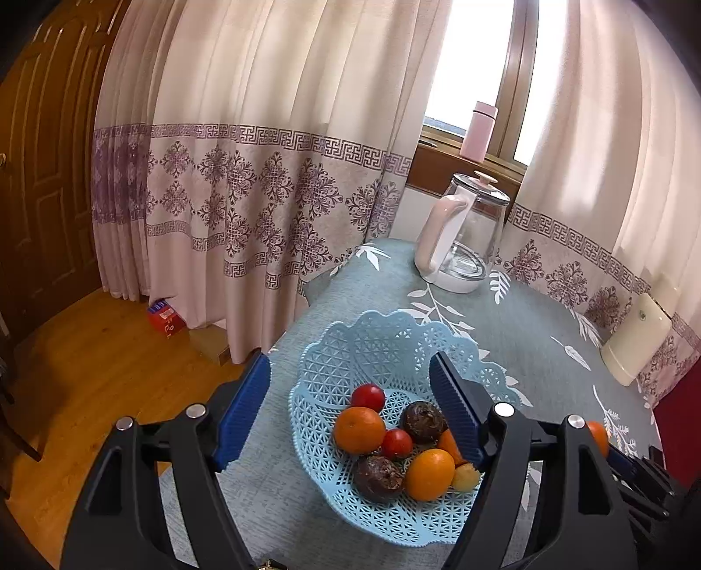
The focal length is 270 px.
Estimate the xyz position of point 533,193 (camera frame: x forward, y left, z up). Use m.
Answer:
(0.464, -0.407, 0.207)

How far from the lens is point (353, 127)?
54.0cm

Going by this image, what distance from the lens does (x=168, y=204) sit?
33.79 inches

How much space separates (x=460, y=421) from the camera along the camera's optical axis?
0.250 ft

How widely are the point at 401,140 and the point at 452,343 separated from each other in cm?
49.7

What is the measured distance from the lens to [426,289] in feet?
1.427

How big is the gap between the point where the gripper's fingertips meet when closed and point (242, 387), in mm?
58

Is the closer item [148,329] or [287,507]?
[287,507]

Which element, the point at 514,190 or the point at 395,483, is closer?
the point at 395,483

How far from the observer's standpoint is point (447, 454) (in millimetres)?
170

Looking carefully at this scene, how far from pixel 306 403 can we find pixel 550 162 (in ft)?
2.094

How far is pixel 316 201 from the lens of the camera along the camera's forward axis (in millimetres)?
656

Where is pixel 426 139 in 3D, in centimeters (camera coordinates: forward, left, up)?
(64.4, -21.6, 41.0)

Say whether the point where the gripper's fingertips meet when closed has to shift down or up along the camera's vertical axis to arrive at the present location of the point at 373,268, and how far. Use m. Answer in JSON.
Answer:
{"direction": "up", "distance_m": 0.065}

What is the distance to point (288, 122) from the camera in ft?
1.818

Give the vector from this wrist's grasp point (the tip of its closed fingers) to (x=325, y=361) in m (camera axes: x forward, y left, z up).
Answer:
(0.087, 0.018, -0.026)

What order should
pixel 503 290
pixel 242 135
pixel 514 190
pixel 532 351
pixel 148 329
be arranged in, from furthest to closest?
1. pixel 148 329
2. pixel 242 135
3. pixel 514 190
4. pixel 503 290
5. pixel 532 351

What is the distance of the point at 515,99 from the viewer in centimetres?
52.4

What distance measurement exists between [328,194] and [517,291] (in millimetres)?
496

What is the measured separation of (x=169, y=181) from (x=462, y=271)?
3.385ft

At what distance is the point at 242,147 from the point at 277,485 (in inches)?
27.57

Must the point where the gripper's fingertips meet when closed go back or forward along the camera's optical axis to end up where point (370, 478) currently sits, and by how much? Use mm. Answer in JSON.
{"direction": "forward", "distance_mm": 19}

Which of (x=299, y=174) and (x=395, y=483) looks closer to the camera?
(x=395, y=483)

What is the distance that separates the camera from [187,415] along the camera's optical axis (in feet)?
0.218

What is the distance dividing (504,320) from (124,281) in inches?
61.15

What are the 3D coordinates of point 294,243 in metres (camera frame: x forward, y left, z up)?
(0.754, 0.153, 0.127)

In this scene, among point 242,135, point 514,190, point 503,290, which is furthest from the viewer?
point 242,135
